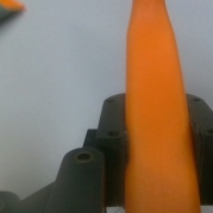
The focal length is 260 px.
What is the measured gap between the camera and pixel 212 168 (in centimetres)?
7.4

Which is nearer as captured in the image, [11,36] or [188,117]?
[188,117]

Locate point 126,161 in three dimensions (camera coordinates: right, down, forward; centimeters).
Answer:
(0.6, 1.7, 8.0)

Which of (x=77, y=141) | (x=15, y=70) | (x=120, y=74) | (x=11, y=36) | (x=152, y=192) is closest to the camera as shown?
(x=152, y=192)

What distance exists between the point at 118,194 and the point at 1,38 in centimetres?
21.7

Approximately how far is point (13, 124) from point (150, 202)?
0.147 m

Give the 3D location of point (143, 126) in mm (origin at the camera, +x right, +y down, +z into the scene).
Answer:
(12, 6, 82)

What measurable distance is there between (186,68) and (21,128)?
12.9cm

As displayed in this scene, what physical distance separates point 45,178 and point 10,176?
0.024 m

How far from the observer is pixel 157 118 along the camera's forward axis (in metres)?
0.081

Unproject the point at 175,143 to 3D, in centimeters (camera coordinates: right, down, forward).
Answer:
(2.1, 1.1, 7.8)

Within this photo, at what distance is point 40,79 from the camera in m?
0.213

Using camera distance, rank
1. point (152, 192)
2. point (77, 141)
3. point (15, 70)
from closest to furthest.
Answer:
point (152, 192), point (77, 141), point (15, 70)

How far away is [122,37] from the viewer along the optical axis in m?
0.224

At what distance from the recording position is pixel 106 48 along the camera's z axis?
0.721 feet

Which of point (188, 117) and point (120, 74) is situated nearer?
point (188, 117)

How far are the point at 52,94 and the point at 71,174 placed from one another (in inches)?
5.66

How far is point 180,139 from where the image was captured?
0.258ft

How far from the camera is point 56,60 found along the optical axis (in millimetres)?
222

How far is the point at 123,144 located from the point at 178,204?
22 mm

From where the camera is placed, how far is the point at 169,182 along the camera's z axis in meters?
0.072

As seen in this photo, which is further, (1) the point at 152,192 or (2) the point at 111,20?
(2) the point at 111,20

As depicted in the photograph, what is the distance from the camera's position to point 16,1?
10.84 inches
